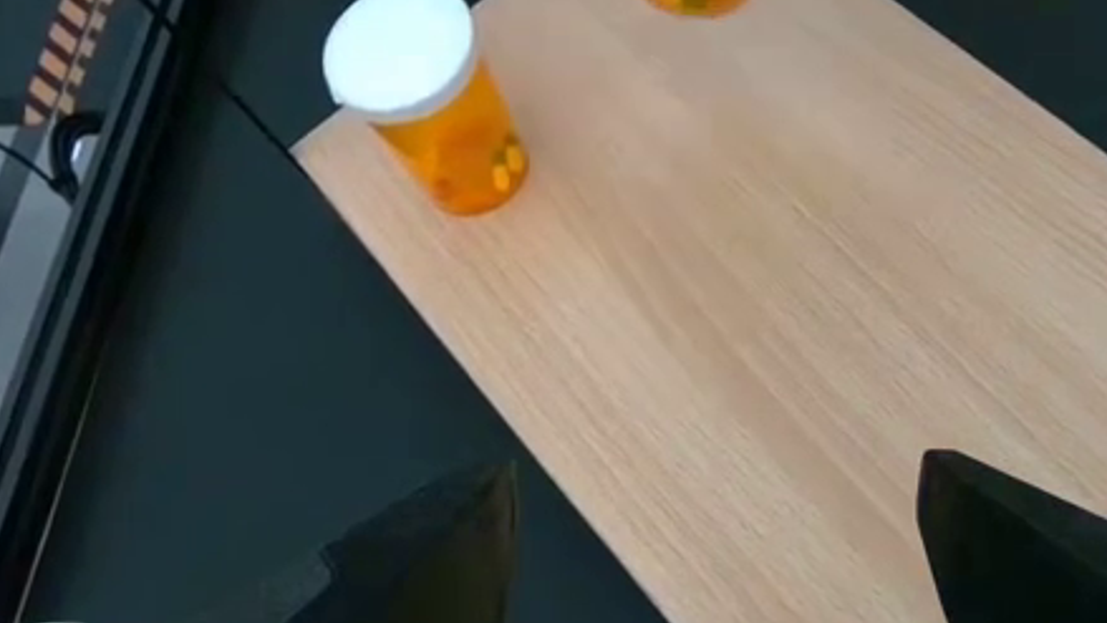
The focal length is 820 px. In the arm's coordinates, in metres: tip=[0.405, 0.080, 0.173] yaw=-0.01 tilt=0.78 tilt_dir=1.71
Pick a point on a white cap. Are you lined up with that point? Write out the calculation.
White cap: at (429, 99)
Spot straight below the gripper: (742, 612)
Gap right in the picture ~ -0.076 m
Gap up in the picture ~ 0.128 m
Picture right, in the arm's axes = (cos(yaw), sin(yaw)) = (cos(-0.01), sin(-0.01)) = (1.000, -0.010)
Picture up, in the arm's axes = (-sin(yaw), cos(yaw)) = (0.010, 1.000)
Move = gap right * picture right + gap up * picture up = -0.076 * (1.000, -0.010) + 0.128 * (0.010, 1.000) = (-0.075, 0.129) m
Goal = tip + move = (0.405, 0.080) + (-0.075, 0.129) = (0.330, 0.209) m
Distance to move = sqrt((-0.075)**2 + 0.129**2) = 0.149 m
Lined up (within 0.02 m)? 0.149 >= 0.02, so no
